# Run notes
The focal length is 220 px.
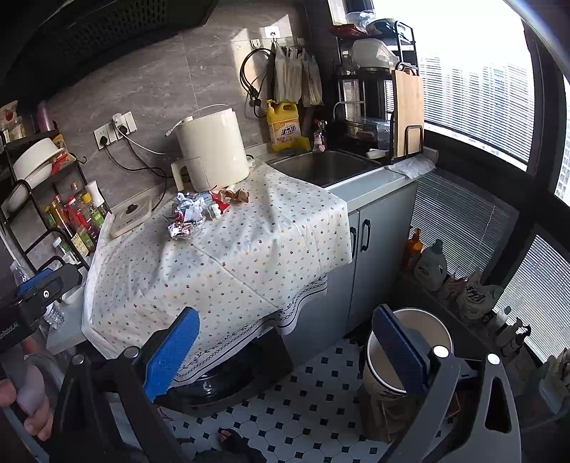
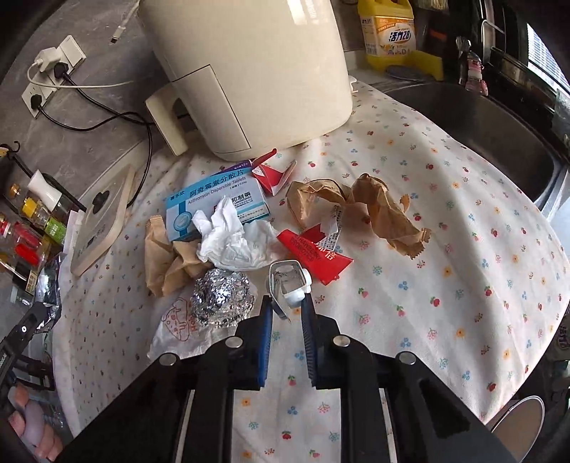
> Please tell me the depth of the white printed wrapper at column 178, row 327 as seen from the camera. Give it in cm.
About 16.4 cm.
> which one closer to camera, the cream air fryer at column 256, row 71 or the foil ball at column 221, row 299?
The foil ball is in front.
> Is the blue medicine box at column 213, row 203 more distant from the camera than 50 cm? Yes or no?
no
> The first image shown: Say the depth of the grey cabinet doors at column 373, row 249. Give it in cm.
Approximately 74.5 cm.
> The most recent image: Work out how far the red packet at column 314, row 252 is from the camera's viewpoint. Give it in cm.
Roughly 14.1 cm from the viewpoint.
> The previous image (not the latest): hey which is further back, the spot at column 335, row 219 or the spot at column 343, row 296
The spot at column 343, row 296 is deeper.
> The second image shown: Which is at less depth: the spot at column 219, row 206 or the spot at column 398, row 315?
The spot at column 398, row 315 is the nearer one.
